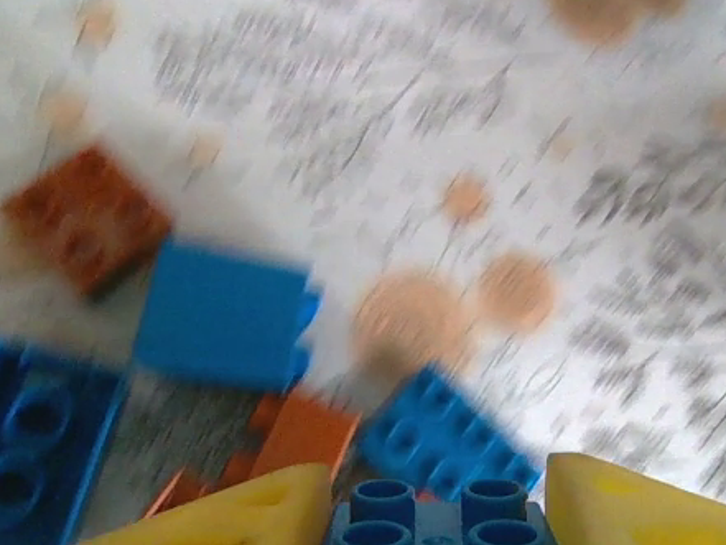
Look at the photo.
From the viewpoint of this photo, the blue brick near column 17, row 468 is 14.7 cm away.
The real-world width of the orange brick near column 83, row 214 is close to 3.3 cm.
In the real scene, the blue brick near column 17, row 468 and the orange brick near column 83, row 214 are separated by 6.4 cm, point to point.
The depth of the orange brick near column 83, row 214 is 16.9 cm.
